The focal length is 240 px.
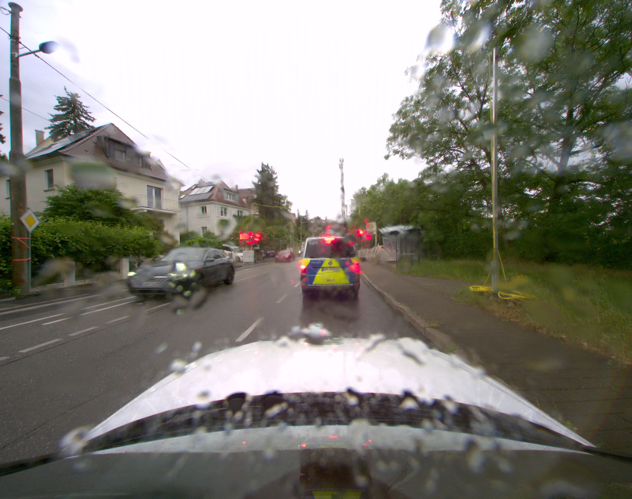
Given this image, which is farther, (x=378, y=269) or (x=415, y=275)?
(x=378, y=269)

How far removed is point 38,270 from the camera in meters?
8.74

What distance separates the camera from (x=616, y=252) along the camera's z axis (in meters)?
9.62

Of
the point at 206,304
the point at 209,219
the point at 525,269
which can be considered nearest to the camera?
the point at 206,304

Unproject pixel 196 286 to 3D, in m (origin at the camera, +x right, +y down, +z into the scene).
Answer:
(-4.06, 1.24, 7.75)

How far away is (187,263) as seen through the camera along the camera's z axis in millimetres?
7945

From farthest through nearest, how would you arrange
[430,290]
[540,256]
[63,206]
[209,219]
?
[209,219] → [63,206] → [540,256] → [430,290]

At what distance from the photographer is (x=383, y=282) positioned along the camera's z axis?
32.4 ft

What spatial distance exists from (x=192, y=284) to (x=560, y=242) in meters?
14.7

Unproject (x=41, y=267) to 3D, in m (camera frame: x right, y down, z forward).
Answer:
(-10.36, 0.73, 8.78)

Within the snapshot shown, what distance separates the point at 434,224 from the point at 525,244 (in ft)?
26.0

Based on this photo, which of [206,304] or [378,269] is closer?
[206,304]

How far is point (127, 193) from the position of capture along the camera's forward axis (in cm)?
2006

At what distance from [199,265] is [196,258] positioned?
2.24 m

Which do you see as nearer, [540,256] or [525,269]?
[525,269]

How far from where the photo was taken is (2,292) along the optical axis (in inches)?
272

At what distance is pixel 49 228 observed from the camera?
902 cm

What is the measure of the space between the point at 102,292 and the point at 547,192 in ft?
68.5

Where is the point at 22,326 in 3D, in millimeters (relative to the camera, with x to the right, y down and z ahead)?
(-6079, 1573, 4818)

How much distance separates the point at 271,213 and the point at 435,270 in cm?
3915

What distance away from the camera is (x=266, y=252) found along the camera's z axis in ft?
120

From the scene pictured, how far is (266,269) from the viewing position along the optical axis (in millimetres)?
17689

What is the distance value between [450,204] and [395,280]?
5743 millimetres
